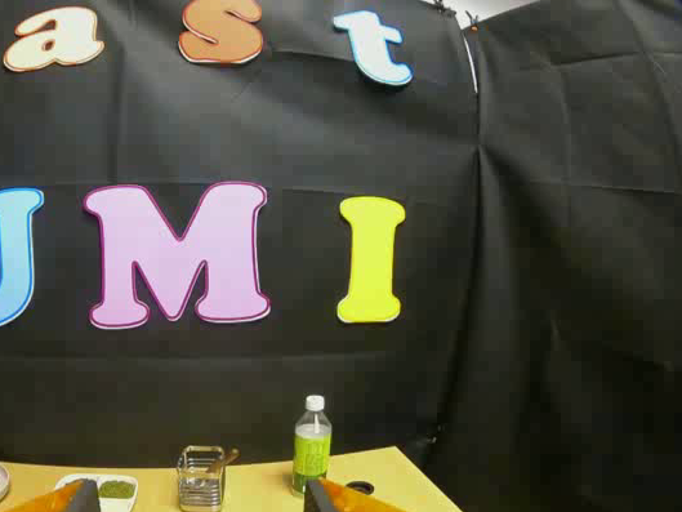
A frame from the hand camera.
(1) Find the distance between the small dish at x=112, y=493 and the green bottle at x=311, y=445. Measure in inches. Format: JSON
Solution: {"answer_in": 14.7}
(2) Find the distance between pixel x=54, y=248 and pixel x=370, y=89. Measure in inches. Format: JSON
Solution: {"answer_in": 33.7}
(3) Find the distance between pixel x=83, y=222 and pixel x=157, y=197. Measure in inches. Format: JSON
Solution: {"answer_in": 6.4}
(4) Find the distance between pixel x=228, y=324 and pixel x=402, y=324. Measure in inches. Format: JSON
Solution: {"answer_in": 16.4}
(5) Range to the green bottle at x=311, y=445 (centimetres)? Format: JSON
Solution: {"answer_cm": 62.5}
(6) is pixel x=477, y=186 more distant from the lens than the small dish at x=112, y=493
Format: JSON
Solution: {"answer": true}
